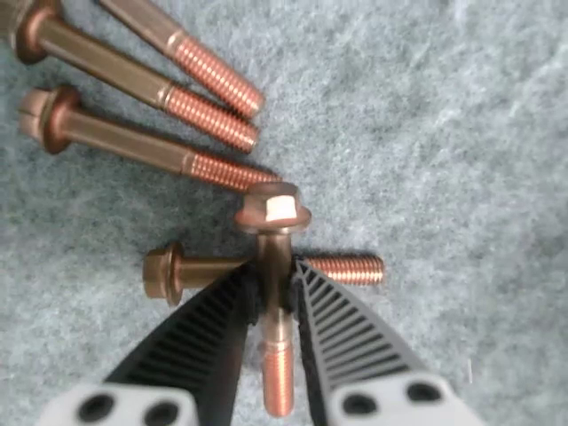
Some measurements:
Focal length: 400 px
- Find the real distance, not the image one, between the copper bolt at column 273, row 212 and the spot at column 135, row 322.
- approx. 7 cm
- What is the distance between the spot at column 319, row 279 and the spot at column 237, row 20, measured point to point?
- approx. 8 cm
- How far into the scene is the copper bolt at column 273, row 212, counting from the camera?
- approx. 11 cm
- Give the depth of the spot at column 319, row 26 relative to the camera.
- approx. 11 cm
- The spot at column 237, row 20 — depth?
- approx. 11 cm
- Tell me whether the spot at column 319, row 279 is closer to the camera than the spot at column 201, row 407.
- no
